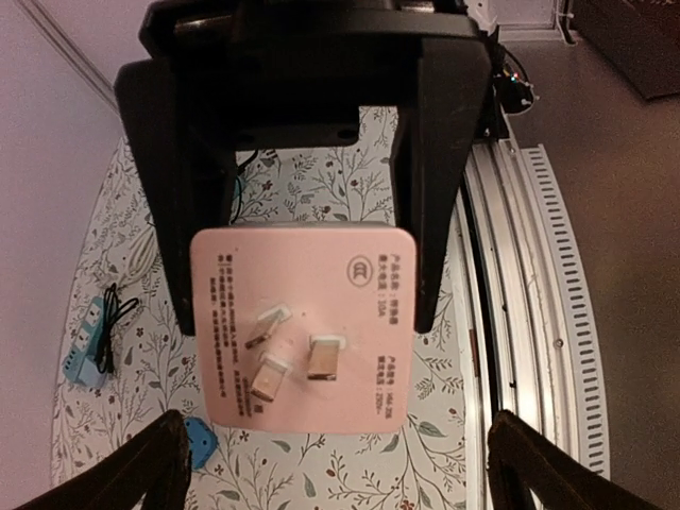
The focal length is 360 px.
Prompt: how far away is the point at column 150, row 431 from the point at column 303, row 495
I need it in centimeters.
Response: The distance from the point at column 303, row 495 to the point at column 150, row 431 is 37.4 cm.

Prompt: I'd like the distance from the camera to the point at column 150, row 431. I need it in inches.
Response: The distance from the camera to the point at column 150, row 431 is 3.0 in.

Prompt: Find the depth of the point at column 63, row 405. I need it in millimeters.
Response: The distance between the lens and the point at column 63, row 405 is 497 mm.

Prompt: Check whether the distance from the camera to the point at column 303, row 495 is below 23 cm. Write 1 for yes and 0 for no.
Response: 0

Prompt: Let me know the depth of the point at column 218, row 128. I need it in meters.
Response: Seen from the camera, the point at column 218, row 128 lies at a depth of 0.122 m.

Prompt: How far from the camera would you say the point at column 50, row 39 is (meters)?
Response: In camera coordinates, the point at column 50, row 39 has a depth of 0.529 m.

